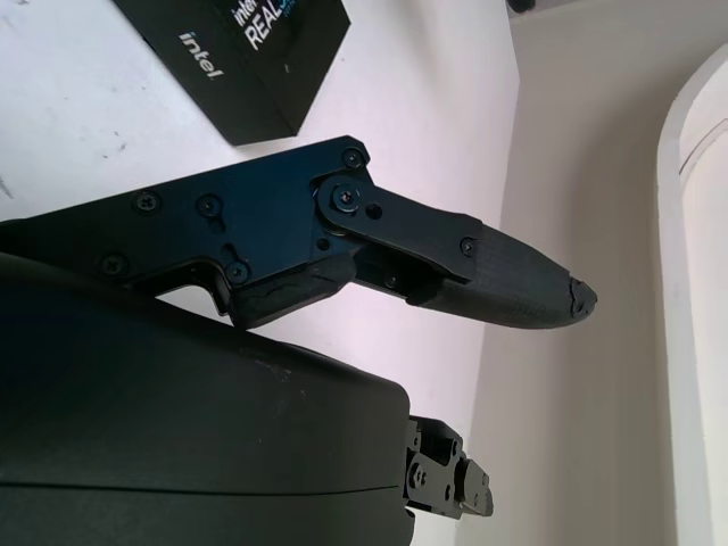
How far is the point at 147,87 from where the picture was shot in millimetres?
172

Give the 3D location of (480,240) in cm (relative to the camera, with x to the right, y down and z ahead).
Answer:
(2.3, -0.7, 9.7)

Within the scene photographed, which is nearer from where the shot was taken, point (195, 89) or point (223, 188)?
point (223, 188)

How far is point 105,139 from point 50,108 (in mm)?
18

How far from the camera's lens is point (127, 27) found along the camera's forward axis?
0.545 ft

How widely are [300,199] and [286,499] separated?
2.02 inches

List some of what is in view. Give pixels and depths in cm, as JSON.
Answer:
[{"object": "box", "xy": [245, 51], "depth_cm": 16.7}]

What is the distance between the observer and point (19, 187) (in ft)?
0.453

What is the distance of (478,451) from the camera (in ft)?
1.571

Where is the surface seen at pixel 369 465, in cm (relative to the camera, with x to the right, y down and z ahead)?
(-0.1, 3.7, 8.6)

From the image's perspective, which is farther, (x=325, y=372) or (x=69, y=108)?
(x=69, y=108)

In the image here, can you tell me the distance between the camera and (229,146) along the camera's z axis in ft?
0.680

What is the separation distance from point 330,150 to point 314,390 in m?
0.047

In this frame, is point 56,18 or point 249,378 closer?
point 249,378

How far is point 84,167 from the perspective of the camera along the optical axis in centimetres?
15.3

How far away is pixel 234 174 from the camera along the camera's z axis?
0.263 feet

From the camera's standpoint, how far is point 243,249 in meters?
0.078

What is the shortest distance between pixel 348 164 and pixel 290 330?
6.45 inches
